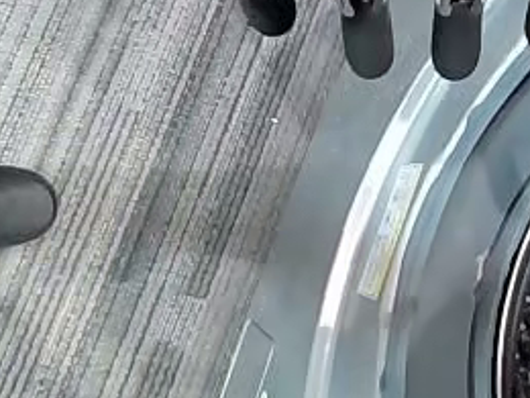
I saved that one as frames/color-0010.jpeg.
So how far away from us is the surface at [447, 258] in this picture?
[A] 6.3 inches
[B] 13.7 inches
[B] 13.7 inches
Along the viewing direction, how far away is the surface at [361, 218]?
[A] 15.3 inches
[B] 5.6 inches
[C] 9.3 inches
[A] 15.3 inches
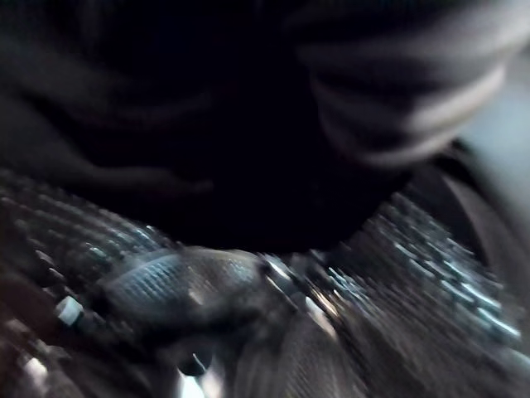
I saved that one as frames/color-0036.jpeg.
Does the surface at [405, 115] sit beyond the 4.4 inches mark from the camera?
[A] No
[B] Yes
[A] No
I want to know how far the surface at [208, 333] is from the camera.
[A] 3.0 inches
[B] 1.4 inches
[A] 3.0 inches
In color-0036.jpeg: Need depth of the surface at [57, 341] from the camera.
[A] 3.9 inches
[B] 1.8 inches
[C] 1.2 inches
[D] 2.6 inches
[D] 2.6 inches
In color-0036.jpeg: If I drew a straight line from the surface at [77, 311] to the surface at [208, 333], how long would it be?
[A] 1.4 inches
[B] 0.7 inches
[A] 1.4 inches
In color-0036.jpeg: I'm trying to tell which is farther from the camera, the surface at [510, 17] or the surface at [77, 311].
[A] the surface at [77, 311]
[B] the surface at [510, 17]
[B] the surface at [510, 17]
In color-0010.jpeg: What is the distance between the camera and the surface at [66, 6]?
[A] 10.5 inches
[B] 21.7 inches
[B] 21.7 inches
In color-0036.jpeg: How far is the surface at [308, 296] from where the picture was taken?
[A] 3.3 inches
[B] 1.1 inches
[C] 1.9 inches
[A] 3.3 inches
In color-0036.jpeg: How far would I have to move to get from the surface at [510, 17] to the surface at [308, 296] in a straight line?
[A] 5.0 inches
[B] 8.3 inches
[A] 5.0 inches
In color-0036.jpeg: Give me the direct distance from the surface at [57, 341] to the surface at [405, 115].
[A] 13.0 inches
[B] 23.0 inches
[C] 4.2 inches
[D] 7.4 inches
[C] 4.2 inches
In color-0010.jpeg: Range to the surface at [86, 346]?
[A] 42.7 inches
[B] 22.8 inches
[B] 22.8 inches
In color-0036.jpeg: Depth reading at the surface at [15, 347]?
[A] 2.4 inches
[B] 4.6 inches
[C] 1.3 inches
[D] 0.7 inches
[A] 2.4 inches
